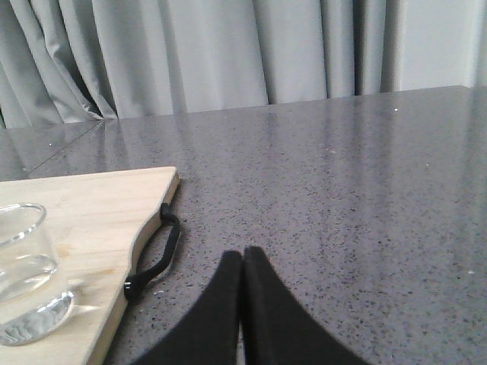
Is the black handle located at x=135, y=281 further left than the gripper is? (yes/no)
Yes

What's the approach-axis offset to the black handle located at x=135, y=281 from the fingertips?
About 10.3 centimetres

